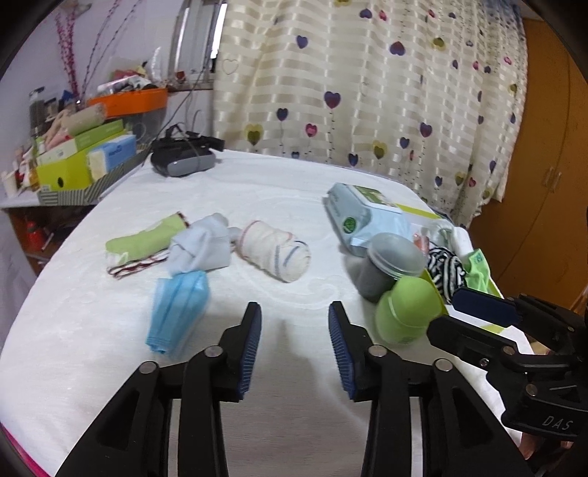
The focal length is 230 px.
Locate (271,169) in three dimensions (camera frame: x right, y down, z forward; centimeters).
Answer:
(-5.2, -18.4, 49.9)

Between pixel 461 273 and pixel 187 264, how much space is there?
33.5 centimetres

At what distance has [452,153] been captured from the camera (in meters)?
0.75

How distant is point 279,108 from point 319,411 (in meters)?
0.75

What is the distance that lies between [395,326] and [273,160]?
0.50m

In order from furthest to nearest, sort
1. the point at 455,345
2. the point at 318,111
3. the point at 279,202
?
1. the point at 318,111
2. the point at 279,202
3. the point at 455,345

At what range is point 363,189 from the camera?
13.06 inches

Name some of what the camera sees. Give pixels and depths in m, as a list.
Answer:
- blue face mask (178, 312): 0.156 m
- pale blue sock (200, 248): 0.200 m
- rolled cream sock (274, 253): 0.227 m
- green folded cloth (143, 244): 0.205 m

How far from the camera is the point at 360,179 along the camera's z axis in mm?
561

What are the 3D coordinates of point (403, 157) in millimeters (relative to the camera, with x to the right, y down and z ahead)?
(431, -360, 761)

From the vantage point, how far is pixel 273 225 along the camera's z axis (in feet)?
1.07

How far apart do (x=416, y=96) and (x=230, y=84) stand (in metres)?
0.64

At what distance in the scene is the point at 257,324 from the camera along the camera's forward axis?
0.11 meters

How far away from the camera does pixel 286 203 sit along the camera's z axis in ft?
1.27

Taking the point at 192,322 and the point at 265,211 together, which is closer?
the point at 192,322

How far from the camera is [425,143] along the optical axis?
2.545 ft

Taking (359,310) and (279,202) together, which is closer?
(359,310)

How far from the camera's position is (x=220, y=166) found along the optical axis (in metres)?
0.48
